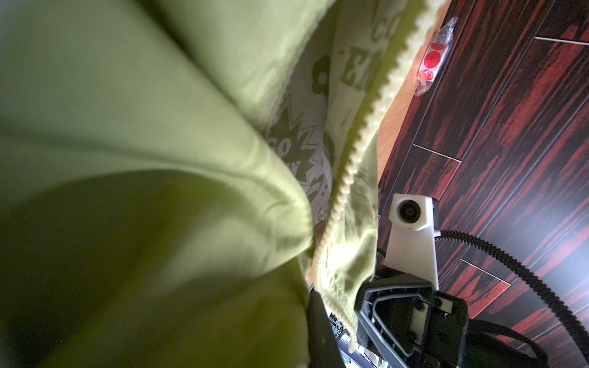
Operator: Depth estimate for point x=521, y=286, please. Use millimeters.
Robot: That's 502 mm.
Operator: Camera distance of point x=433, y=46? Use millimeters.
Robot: Looks like 348 mm.
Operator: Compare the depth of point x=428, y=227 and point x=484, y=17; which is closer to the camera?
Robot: Point x=428, y=227 is closer.
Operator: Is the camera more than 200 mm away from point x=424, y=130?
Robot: yes
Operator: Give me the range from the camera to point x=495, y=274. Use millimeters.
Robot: That's 523 mm.
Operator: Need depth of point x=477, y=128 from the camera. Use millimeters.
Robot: 443 mm from the camera.
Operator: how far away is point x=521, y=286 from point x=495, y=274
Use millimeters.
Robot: Somewhere around 53 mm.
